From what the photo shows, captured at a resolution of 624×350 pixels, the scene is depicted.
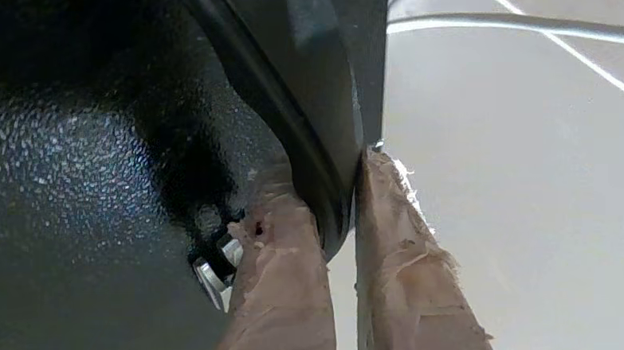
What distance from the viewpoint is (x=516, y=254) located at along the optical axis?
1.494 feet

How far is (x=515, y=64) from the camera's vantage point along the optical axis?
49.4 cm

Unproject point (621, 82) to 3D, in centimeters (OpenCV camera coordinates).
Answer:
(26.5, -7.9, 45.4)

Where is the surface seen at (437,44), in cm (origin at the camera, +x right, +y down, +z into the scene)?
(12.2, -12.8, 51.8)

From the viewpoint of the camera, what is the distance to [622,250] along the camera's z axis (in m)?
0.434

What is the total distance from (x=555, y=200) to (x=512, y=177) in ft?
0.135

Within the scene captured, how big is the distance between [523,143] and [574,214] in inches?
3.01

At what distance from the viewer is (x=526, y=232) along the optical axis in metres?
0.460

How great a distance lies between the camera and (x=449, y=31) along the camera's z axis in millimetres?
519

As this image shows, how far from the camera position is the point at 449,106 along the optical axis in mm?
503

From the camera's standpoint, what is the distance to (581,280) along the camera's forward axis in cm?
43.6

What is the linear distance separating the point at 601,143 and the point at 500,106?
90mm

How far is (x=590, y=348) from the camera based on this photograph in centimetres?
40.9

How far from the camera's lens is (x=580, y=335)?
41.5 centimetres

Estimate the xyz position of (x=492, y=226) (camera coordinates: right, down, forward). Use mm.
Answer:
(161, 47, 468)
